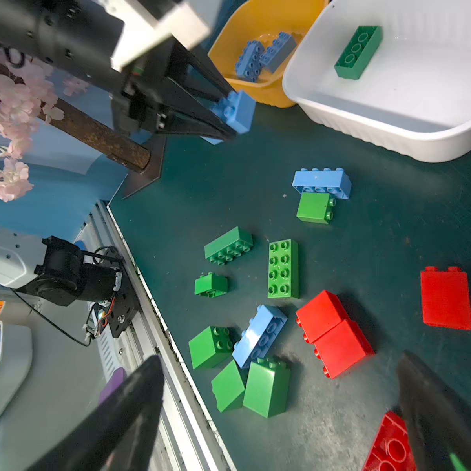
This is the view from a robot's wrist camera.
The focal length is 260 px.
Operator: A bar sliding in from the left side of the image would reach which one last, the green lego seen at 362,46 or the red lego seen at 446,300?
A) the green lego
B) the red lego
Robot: B) the red lego
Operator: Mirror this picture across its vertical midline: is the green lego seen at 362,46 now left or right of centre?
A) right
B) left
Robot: B) left
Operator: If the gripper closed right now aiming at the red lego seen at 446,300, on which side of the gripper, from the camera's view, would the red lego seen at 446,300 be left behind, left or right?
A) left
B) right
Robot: B) right
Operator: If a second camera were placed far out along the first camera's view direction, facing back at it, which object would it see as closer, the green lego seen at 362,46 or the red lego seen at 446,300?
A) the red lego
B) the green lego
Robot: B) the green lego
